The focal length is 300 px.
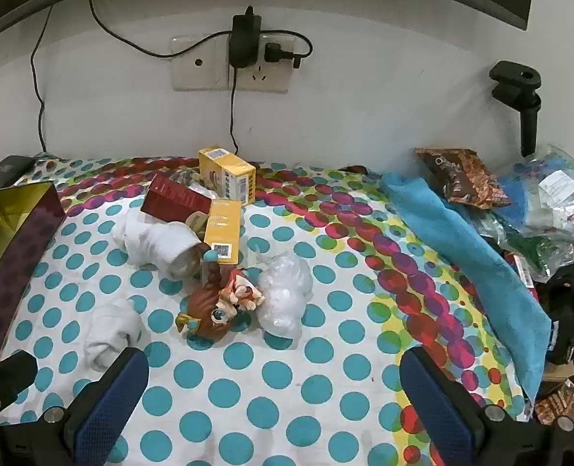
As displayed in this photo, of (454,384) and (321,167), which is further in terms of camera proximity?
(321,167)

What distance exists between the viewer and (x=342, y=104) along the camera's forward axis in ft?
1.34

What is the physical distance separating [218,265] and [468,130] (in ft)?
1.46

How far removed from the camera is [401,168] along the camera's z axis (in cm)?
47.0

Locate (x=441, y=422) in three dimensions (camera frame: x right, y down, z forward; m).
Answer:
(0.047, 0.054, 0.067)

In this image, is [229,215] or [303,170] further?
[303,170]

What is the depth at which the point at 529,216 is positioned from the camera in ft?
1.01

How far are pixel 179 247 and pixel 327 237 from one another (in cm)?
17.9

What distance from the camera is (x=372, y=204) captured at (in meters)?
0.41

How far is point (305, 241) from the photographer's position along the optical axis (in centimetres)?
33.4

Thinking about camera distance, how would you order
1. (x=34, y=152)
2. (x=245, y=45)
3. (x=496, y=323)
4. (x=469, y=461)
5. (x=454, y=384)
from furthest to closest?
1. (x=34, y=152)
2. (x=245, y=45)
3. (x=496, y=323)
4. (x=454, y=384)
5. (x=469, y=461)

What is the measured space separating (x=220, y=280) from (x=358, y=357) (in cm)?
13.2

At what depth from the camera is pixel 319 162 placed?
0.47m

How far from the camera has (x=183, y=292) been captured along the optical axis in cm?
26.8

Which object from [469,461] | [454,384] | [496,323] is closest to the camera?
[469,461]

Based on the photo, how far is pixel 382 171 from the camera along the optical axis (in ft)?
1.56

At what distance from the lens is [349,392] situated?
0.21 meters

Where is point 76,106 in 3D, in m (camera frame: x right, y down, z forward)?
(-0.364, -0.236, 0.397)

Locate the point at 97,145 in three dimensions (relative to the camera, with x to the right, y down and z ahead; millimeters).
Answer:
(-339, -169, 449)

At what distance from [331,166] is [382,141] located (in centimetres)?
9.2

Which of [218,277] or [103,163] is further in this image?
[103,163]

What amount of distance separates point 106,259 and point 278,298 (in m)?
0.20

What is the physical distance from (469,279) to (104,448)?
377 mm
